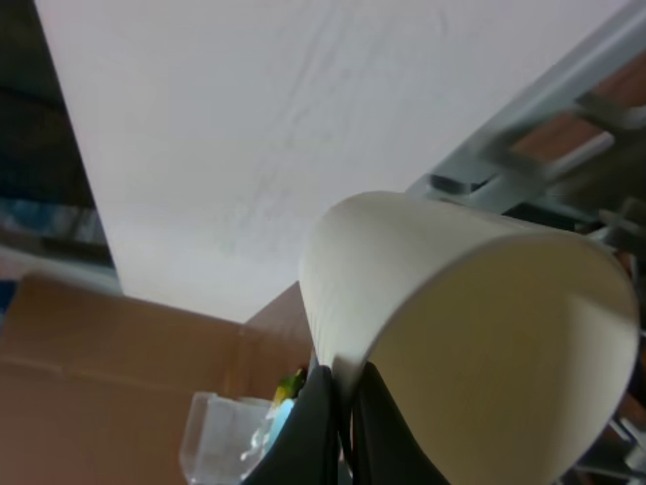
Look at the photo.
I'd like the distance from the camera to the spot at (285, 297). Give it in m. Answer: Around 0.886 metres.
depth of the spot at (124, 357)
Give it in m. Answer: About 1.202 metres.
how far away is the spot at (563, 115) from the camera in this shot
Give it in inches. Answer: 5.5 inches or so.
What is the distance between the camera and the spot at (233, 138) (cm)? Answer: The depth is 44.2 centimetres.
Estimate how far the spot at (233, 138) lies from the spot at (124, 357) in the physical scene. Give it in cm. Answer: Straight line: 97.7 centimetres.
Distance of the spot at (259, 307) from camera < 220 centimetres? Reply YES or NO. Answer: YES
